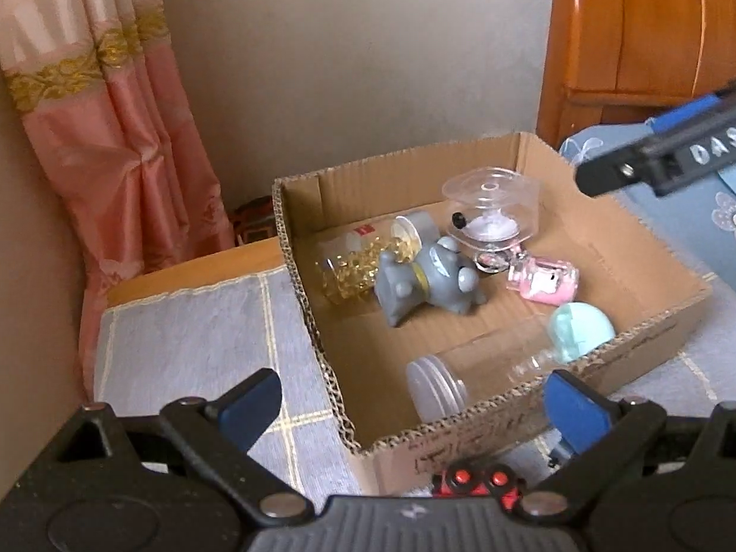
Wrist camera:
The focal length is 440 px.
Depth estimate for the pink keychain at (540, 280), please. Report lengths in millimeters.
312 millimeters.
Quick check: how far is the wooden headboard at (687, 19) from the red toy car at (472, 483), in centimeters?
97.7 centimeters.
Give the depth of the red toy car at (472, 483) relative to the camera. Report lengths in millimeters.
217 millimeters.
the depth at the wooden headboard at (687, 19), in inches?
27.5 inches.
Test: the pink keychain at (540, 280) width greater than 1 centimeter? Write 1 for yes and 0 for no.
1
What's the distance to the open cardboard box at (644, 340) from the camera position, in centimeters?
23.9 centimeters.
